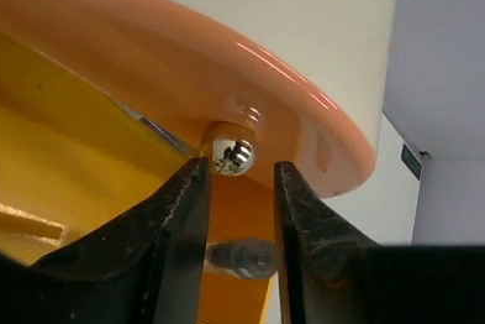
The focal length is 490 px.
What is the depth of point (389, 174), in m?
0.833
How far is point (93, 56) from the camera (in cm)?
16.1
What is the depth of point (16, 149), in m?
0.235
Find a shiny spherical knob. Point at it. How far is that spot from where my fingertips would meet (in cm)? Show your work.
Where the fingertips would meet: pixel (241, 170), depth ≈ 14.9 cm
Shiny spherical knob: pixel (227, 145), depth ≈ 18.6 cm
Forward = object depth - fingertip depth = 18.6 - 14.9 = 3.7 cm
Right of the fingertips ≈ -0.7 cm
Down from the fingertips ≈ -0.5 cm
Total distance = √(forward² + right² + down²) = √(3.7² + (-0.7)² + (-0.5)²) = 3.8 cm
